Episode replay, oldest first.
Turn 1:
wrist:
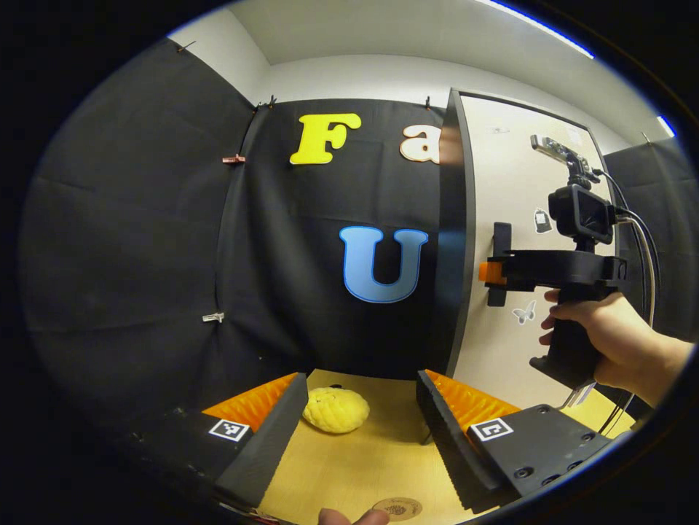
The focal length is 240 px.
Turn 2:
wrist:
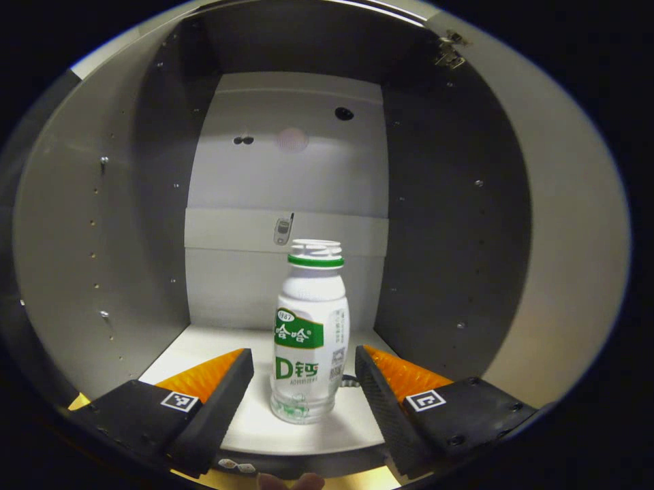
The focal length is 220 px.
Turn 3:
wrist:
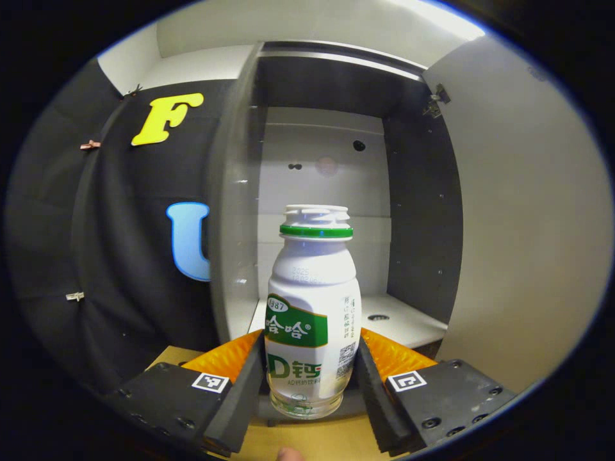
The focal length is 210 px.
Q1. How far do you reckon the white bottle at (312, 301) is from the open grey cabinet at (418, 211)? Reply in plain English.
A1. The distance is about 14.5 in.

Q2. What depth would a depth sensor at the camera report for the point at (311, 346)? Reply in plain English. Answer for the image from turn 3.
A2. 3.4 in from the camera.

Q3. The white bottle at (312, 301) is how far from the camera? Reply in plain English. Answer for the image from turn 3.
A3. 3.5 in or so.

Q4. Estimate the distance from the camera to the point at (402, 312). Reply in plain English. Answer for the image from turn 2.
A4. It's 13.4 in away.

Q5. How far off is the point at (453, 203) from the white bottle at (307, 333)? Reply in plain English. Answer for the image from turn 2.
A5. My estimate is 9.4 in.

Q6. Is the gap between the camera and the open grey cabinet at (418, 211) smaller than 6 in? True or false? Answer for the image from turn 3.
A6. false

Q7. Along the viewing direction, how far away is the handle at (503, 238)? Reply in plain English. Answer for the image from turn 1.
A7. About 12.2 in.

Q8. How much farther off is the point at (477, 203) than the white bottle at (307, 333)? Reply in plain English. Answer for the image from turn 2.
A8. Depth difference is 2.2 in.

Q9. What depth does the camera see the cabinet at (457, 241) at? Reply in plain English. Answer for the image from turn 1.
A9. That's 16.7 in.

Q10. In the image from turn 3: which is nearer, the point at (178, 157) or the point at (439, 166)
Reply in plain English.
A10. The point at (439, 166) is in front.

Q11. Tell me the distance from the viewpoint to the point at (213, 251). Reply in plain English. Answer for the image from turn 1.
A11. Somewhere near 32.0 in.

